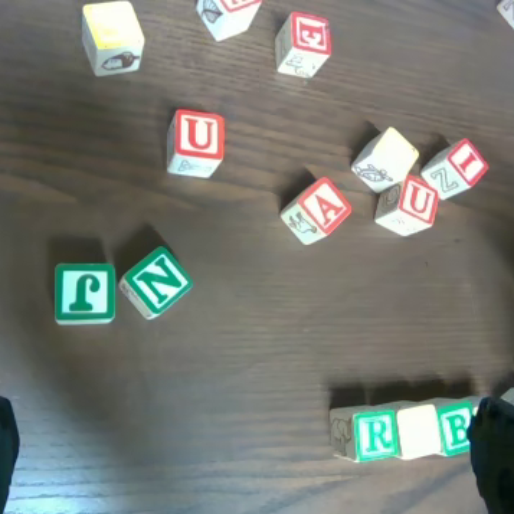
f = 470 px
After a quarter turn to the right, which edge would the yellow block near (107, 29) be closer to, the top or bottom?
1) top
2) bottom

1) top

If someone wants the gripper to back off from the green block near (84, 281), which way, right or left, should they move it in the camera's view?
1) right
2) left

1) right

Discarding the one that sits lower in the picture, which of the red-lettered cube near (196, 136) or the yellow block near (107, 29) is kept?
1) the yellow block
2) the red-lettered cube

1) the yellow block

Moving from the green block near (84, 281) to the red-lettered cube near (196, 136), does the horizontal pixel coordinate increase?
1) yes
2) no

1) yes

